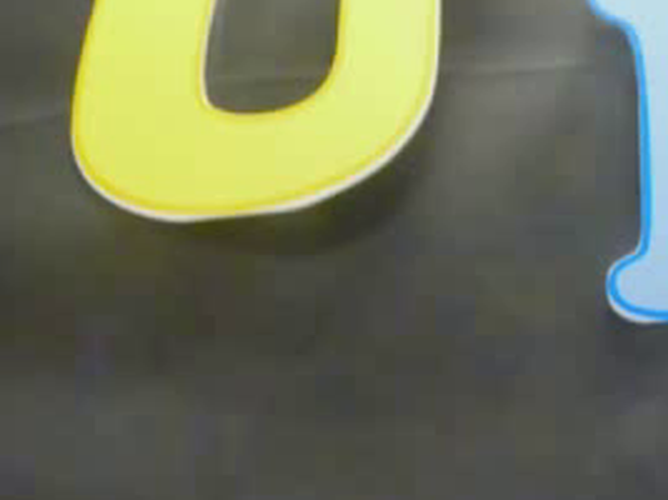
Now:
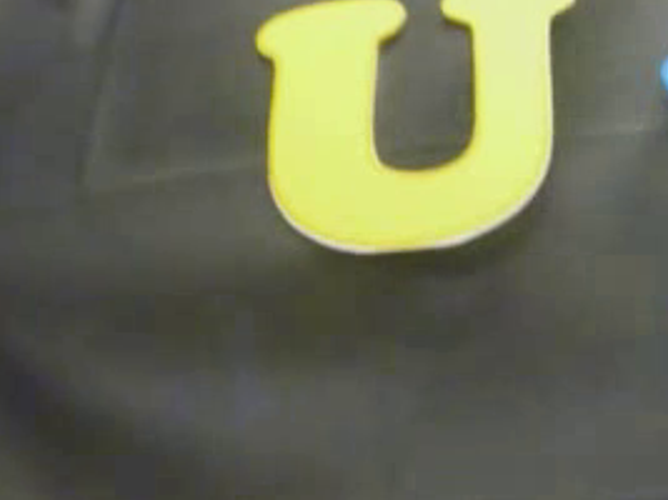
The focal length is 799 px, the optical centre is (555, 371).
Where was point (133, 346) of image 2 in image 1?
out of view
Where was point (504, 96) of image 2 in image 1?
[379, 14]
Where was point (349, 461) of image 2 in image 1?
out of view
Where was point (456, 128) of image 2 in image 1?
[314, 58]
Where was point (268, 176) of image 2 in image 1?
[72, 123]
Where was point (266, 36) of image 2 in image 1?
out of view
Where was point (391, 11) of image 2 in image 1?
out of view
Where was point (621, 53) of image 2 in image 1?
out of view
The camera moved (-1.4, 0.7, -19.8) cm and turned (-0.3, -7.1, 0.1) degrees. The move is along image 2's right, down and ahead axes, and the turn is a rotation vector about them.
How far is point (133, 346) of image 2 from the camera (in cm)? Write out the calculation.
In image 1: out of view, so can't triangulate
Depth ≈ 74.4 cm
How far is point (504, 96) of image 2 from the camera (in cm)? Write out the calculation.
In image 1: (379, 14)
Lens distortion: too large to triangulate
Depth ≈ 74.6 cm
